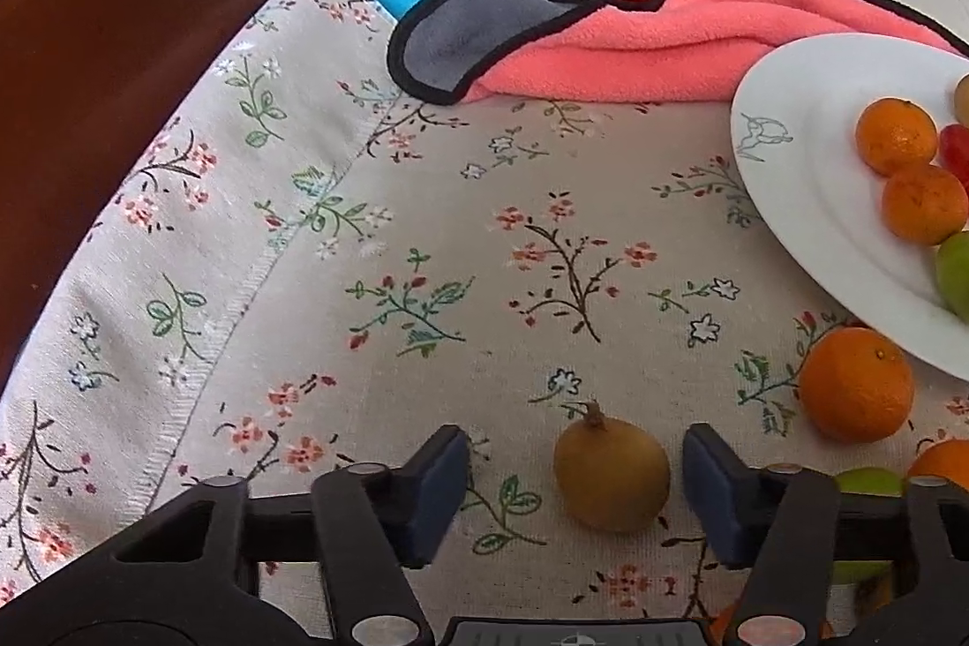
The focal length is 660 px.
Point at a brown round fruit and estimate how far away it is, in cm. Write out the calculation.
Location: (612, 474)
Endpoints: (555, 445), (663, 507)
Span in pixels = sqrt((663 - 555)^2 + (507 - 445)^2) = 125 px
Physical span: about 3.0 cm
Distance from the camera = focal length * physical span / span in pixels = 660 * 3.0 / 125 = 15.8 cm
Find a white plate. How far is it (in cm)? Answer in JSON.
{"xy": [826, 246], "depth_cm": 20.7}
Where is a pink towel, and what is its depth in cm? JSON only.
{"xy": [666, 34], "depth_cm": 26.3}
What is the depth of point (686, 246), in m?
0.220
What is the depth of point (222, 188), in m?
0.203
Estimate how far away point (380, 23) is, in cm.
29.7
